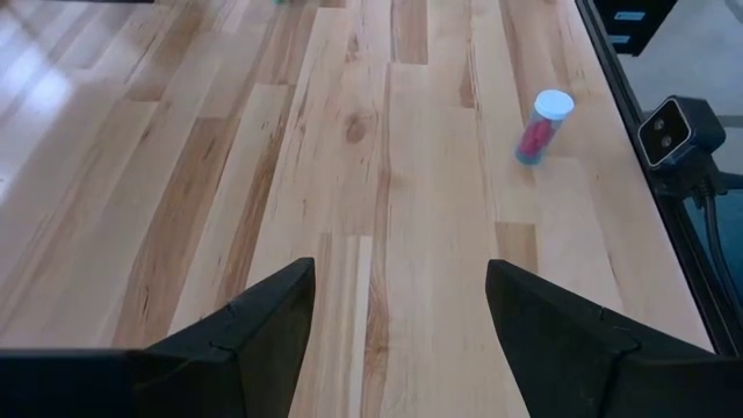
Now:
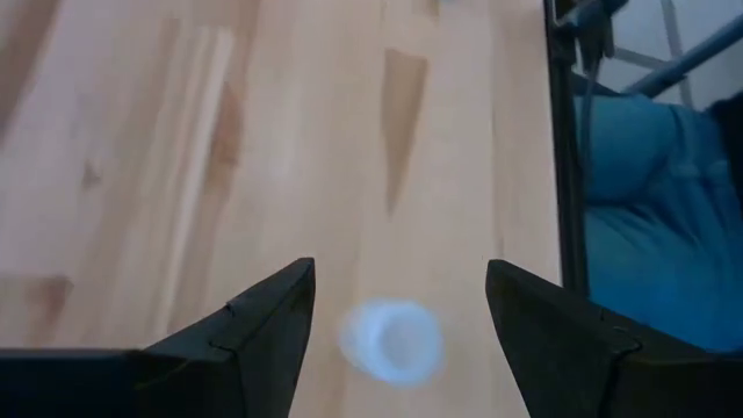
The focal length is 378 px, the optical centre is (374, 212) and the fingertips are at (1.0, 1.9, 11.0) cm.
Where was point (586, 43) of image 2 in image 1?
[693, 181]
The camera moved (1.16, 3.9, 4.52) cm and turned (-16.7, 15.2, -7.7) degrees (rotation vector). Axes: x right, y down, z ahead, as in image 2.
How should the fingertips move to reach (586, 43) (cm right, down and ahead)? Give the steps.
In image 1: (693, 181)
Lens distortion: small
With the camera's turn undone = (693, 181) rotated by (16.7, -15.2, 7.7) degrees = (568, 112)
Disparity in y = 112 − 43 = 69 px
Pixels from centre = 112 − 212 = -100 px
Depth = (focal length × move down − pixels from centre × move ahead) / disparity = (378 × 3.9 − (-100) × 4.52) / 69 = (1474.2 − (-452)) / 69 = 1926.2 / 69 = 27.9 cm
Right of the camera ≈ 16.0 cm
Down from the camera ≈ -12.6 cm
From the fingertips = (right, down, depth) − fingertips = (16.0, -12.6, 27.9) − (1.0, 1.9, 11.0) = (15.0, -14.5, 16.9) cm
Between the fingers? no
